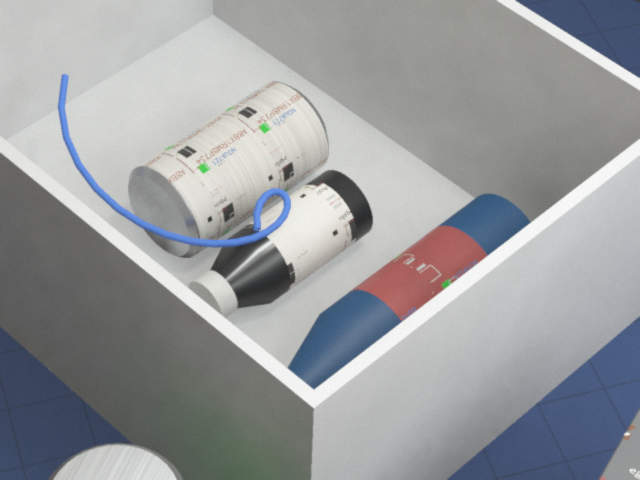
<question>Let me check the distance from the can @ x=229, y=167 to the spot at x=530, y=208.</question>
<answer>roughly 7.7 in</answer>
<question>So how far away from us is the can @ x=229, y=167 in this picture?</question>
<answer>Around 45.1 in.</answer>
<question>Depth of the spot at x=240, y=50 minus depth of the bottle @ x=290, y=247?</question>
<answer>7.3 in.</answer>
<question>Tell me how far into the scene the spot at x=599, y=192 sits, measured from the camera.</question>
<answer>It's 39.2 in away.</answer>
